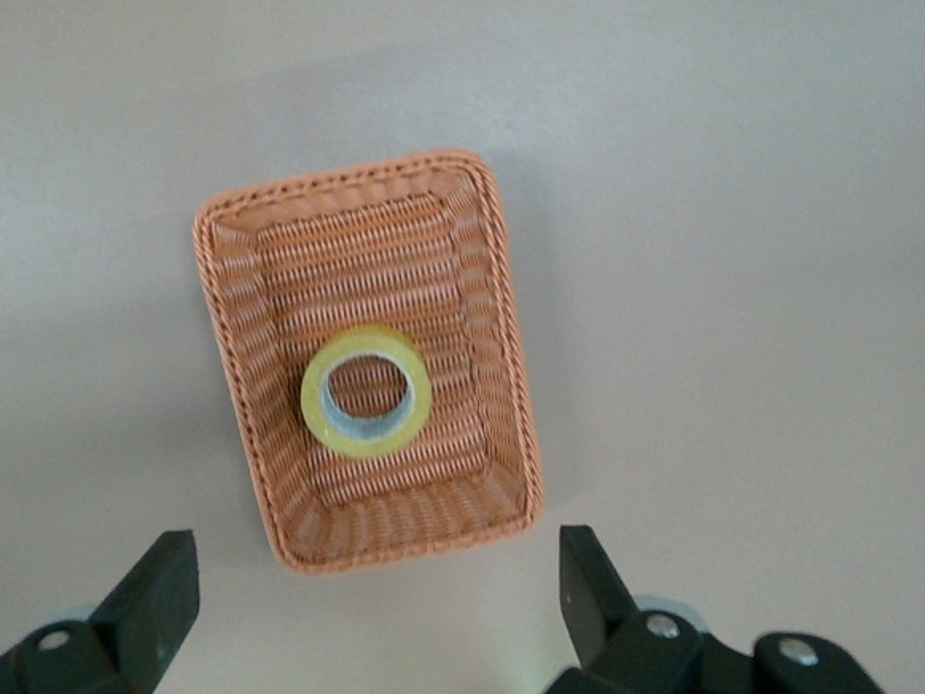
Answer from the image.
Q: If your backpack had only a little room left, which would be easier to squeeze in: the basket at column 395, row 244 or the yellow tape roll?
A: the yellow tape roll
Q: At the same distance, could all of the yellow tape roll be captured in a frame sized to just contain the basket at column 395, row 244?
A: yes
